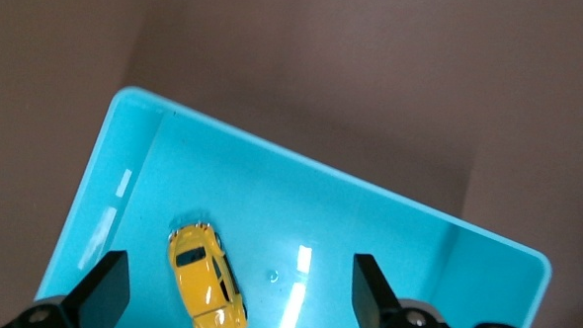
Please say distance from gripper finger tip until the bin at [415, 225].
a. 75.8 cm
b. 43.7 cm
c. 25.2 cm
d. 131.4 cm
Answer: c.
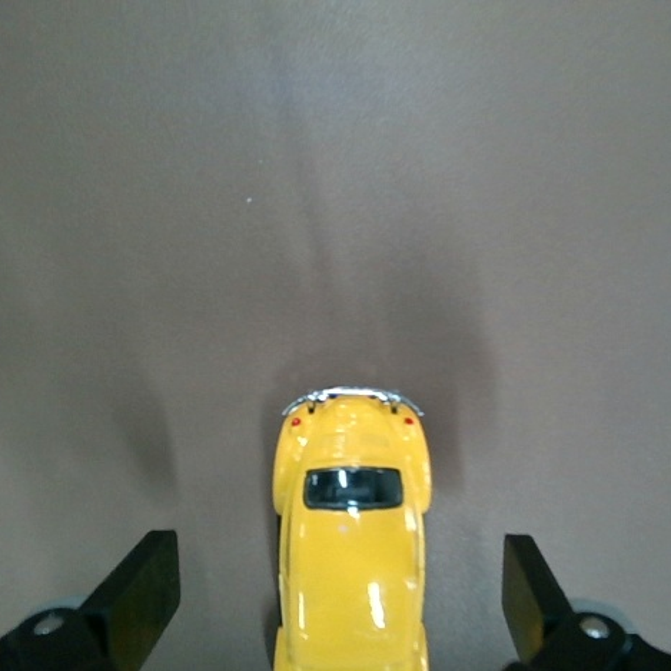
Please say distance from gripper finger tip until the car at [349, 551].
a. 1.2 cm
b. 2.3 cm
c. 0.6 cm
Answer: b.
